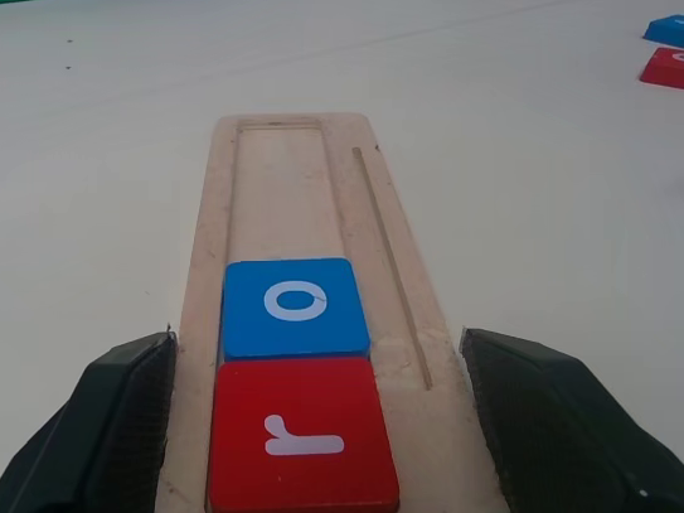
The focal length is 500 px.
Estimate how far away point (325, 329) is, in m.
0.11
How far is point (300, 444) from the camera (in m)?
0.09
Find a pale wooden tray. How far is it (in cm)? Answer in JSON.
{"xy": [299, 187], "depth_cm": 16.6}
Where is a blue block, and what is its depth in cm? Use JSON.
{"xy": [287, 308], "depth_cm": 11.3}
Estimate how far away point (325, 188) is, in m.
0.17
